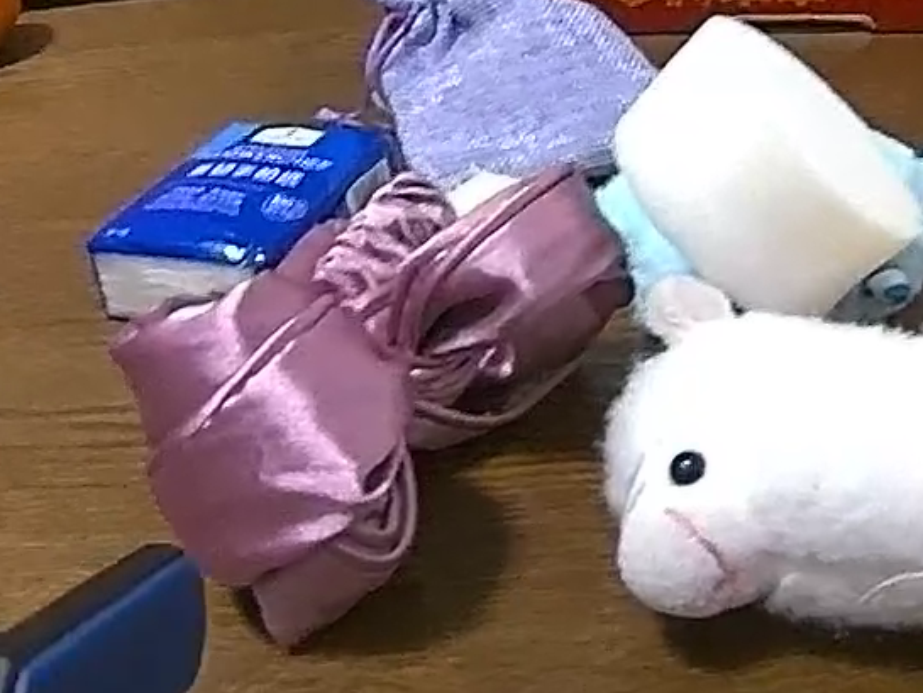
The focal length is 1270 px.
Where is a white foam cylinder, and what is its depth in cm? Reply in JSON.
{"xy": [746, 158], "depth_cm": 23.1}
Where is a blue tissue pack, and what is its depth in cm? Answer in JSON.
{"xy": [256, 188], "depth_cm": 31.8}
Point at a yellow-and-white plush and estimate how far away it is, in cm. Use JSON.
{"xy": [810, 471], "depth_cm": 20.1}
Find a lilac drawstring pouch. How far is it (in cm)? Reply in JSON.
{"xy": [491, 73], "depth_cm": 37.7}
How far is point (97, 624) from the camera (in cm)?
11.2
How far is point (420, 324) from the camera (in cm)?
24.7
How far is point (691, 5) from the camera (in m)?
0.487
